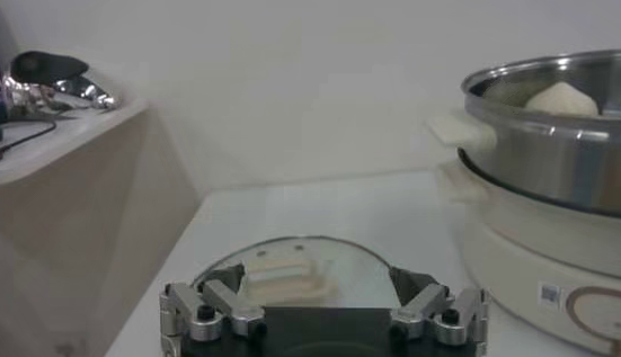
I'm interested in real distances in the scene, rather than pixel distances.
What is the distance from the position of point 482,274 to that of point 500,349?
0.081 metres

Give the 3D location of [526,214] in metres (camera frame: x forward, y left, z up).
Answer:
(0.326, -0.189, -0.032)

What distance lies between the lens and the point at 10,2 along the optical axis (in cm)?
65.1

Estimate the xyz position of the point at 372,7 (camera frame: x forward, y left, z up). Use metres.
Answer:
(0.618, -0.103, 0.284)

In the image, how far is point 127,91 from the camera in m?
0.699

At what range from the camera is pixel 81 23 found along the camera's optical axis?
0.657 metres

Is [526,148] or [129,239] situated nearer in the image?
[526,148]

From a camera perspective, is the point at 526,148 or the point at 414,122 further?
the point at 414,122

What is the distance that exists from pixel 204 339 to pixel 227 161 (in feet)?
2.046

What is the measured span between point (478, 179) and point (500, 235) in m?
0.062

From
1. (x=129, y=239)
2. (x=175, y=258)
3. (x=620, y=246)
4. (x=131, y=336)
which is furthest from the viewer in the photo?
(x=129, y=239)

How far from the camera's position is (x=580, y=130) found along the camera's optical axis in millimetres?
267

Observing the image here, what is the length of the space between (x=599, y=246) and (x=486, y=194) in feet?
0.316

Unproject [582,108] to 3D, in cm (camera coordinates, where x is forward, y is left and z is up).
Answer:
(41.0, -29.9, 7.7)

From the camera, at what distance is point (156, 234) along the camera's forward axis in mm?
825

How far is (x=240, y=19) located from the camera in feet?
2.095

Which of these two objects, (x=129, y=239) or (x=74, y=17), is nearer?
(x=74, y=17)

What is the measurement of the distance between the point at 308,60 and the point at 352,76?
3.27 inches

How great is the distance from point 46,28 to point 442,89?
0.726 metres

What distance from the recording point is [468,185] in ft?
1.227

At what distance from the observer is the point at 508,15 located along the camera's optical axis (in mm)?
609

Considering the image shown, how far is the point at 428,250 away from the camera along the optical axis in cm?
50.3

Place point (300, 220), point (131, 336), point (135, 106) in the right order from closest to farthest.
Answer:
point (131, 336) < point (300, 220) < point (135, 106)
